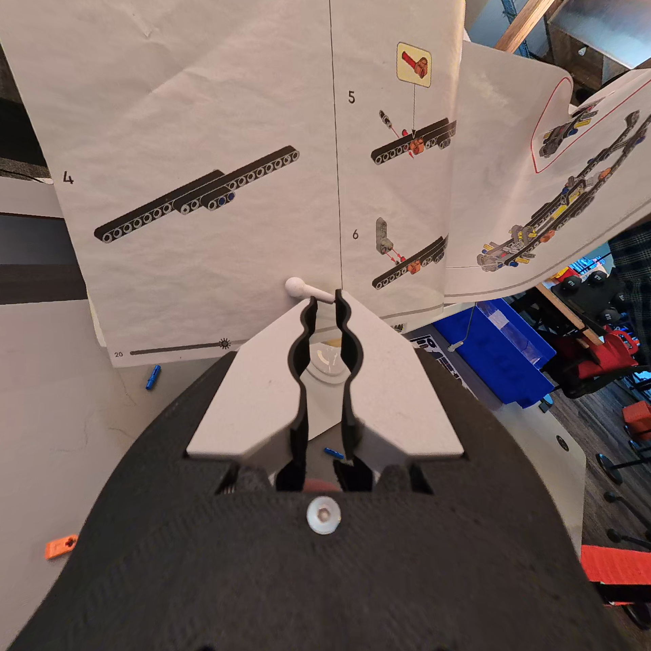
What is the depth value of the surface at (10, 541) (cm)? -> 16.3 cm
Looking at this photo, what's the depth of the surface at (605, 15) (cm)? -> 291.9 cm
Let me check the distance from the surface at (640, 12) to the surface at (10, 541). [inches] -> 207.3 in
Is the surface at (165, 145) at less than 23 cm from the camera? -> yes
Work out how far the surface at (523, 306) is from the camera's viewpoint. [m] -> 1.631 m
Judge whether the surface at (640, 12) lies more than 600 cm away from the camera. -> no
